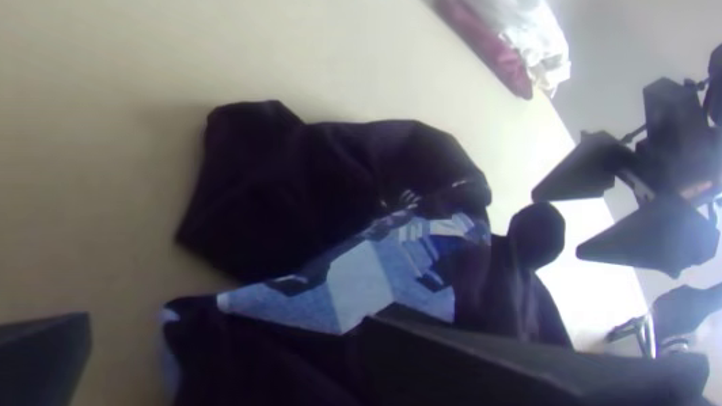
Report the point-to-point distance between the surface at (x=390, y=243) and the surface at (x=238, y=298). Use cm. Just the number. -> 7.1
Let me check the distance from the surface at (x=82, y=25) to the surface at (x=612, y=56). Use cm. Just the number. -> 184.9
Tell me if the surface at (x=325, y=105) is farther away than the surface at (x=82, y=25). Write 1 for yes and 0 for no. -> 1
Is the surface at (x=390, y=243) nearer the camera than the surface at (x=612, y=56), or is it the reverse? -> surface at (x=390, y=243)
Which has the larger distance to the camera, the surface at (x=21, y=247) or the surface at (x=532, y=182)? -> surface at (x=532, y=182)
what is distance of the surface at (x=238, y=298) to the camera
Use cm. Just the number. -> 17.4
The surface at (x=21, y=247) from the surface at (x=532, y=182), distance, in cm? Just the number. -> 56.9
